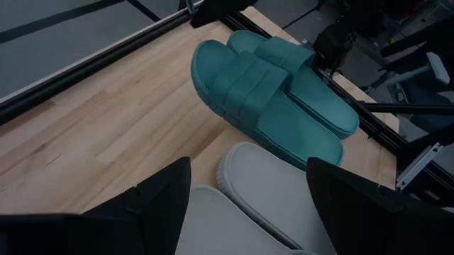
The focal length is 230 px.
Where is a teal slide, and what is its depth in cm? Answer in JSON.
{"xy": [240, 82], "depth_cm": 29.1}
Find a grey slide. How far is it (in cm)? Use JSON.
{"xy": [262, 183], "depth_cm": 26.9}
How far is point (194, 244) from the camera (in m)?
0.207
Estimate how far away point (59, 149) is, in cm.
36.1
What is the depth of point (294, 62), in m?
0.350
